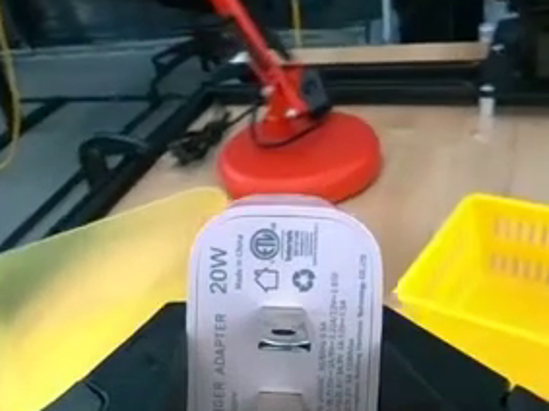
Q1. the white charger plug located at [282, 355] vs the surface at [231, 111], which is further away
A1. The surface at [231, 111].

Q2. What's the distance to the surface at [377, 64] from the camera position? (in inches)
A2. 29 in.

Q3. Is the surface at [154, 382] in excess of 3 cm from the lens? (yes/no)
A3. Yes.

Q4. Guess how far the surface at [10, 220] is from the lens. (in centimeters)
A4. 232 cm.

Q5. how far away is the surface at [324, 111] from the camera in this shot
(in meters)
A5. 0.60 m.

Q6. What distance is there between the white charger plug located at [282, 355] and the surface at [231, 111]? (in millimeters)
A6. 637 mm.

